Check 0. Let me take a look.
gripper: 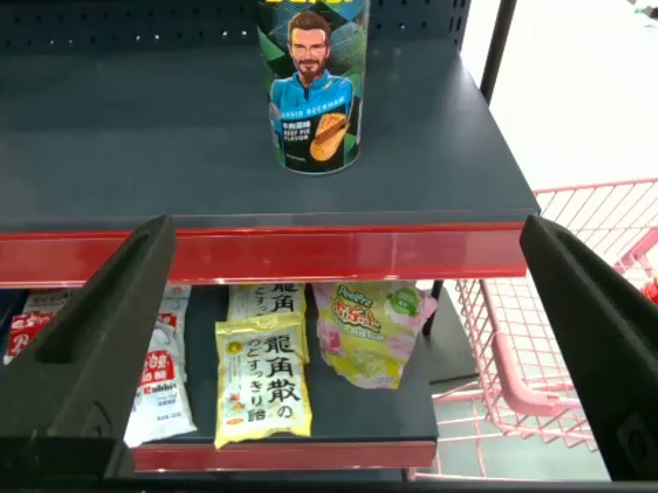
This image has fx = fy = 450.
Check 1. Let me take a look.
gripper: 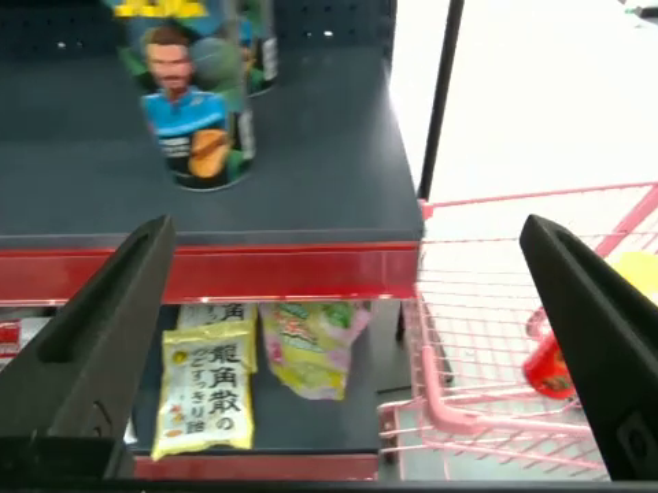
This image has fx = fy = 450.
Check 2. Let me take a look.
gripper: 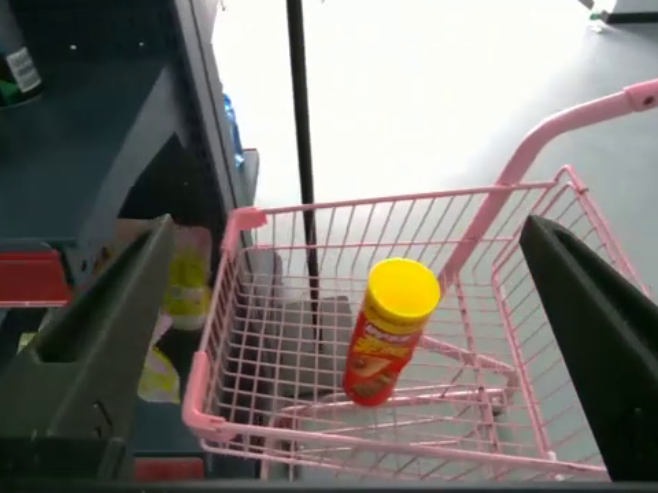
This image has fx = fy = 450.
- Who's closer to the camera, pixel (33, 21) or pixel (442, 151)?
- pixel (33, 21)
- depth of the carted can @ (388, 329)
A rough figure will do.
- approximately 16 inches
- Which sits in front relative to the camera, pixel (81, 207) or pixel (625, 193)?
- pixel (81, 207)
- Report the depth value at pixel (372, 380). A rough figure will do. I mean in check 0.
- approximately 24 inches
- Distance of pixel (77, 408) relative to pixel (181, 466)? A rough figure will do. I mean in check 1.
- approximately 22 inches
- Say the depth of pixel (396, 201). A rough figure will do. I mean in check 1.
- approximately 11 inches
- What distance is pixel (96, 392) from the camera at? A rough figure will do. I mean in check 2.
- approximately 3 inches
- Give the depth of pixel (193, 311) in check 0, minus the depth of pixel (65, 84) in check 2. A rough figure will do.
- 10 inches
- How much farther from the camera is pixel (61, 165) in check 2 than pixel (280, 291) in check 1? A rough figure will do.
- 2 inches
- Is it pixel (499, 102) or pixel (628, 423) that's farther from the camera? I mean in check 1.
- pixel (499, 102)
